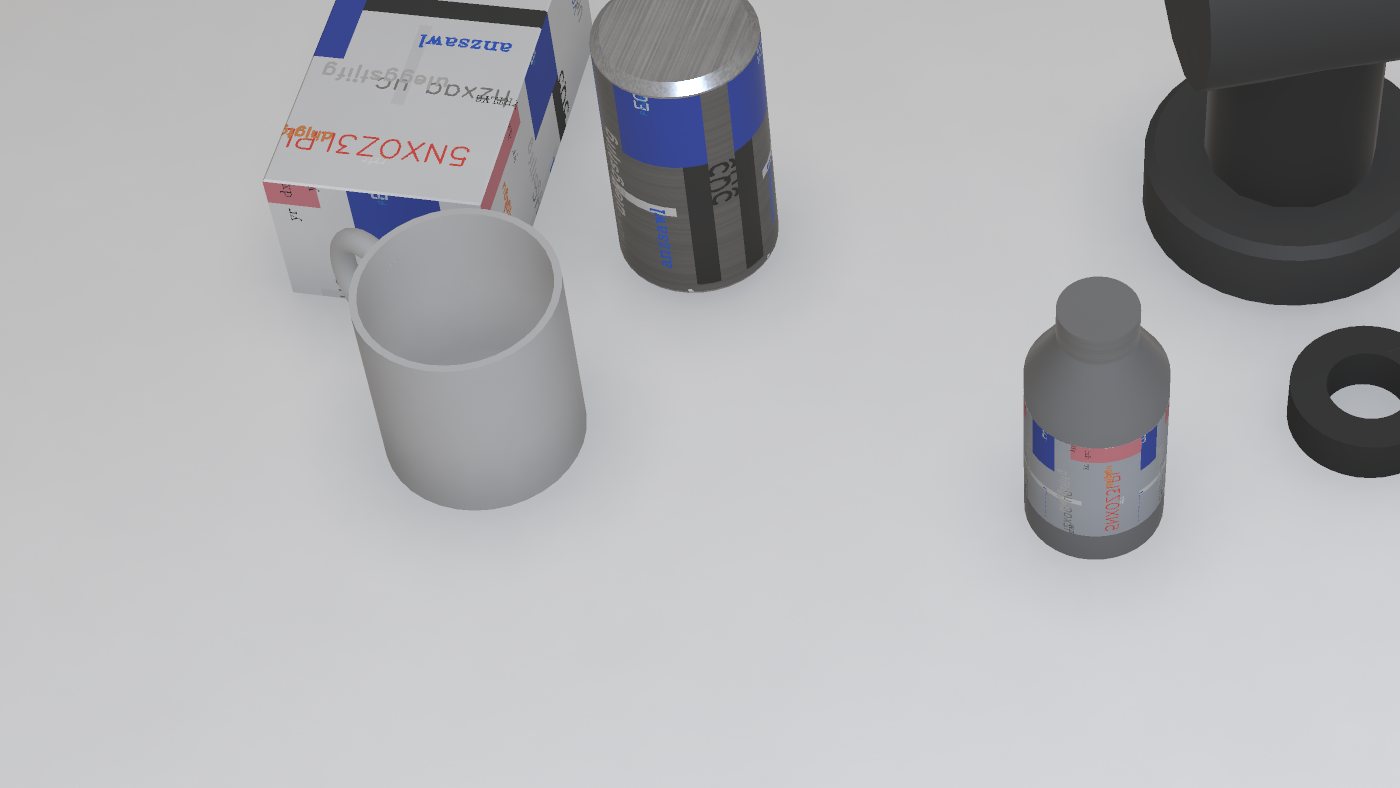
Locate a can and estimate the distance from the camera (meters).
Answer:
(686, 139), 1.225 meters

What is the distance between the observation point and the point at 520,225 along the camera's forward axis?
1.216m

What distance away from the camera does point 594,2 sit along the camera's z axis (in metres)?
1.411

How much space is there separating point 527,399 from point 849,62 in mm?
262

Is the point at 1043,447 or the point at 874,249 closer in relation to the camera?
the point at 1043,447

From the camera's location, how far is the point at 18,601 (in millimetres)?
1231

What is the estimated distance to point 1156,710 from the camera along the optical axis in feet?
3.801

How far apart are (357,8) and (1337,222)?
40.8 cm

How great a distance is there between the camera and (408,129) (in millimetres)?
1276

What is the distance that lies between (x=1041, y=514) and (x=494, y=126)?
0.885ft

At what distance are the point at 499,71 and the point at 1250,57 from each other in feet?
1.009

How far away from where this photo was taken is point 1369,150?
4.112 feet

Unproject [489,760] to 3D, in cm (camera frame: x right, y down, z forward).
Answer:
(-7.7, 13.4, 116.8)

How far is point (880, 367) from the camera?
1.269 metres

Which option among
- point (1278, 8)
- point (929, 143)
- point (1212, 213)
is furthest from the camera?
point (929, 143)

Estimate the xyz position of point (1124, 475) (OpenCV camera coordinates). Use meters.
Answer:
(0.155, 0.030, 1.164)

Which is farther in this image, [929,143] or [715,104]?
[929,143]

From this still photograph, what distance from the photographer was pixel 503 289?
4.115 ft
